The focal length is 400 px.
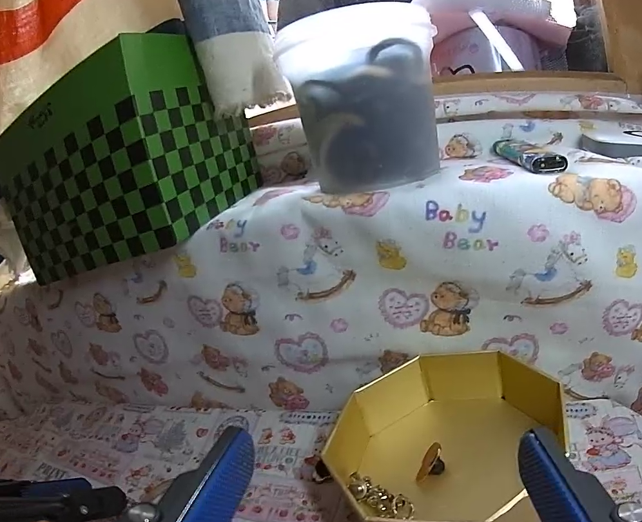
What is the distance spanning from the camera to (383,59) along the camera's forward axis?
0.187 meters

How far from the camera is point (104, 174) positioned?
21.2 centimetres

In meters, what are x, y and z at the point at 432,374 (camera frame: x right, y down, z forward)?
(0.069, 0.070, 0.231)

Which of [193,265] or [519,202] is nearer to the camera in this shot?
[519,202]

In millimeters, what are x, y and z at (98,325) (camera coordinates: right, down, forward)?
(-194, 46, 299)

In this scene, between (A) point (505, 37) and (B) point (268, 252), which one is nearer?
(B) point (268, 252)

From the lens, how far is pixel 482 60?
324 millimetres

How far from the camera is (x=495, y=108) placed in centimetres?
26.1

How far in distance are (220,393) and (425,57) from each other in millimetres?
275

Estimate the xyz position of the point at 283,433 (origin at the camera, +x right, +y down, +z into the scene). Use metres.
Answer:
(-0.028, 0.115, 0.249)

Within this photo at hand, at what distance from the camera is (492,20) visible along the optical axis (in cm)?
30.7

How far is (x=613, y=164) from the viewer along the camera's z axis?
0.167 meters

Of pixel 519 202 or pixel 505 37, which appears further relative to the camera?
pixel 505 37

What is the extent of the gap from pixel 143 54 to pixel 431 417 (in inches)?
11.17

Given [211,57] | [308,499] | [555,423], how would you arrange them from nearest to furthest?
1. [555,423]
2. [308,499]
3. [211,57]

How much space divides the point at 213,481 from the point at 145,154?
17.6 cm

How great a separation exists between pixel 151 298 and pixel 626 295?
309mm

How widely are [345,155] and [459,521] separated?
0.657 feet

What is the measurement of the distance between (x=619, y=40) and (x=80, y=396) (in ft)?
2.086

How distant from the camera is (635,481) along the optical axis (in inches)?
5.34

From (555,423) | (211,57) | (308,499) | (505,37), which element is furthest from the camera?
(505,37)

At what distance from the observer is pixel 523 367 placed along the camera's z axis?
0.190 m

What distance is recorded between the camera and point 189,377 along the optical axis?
296mm
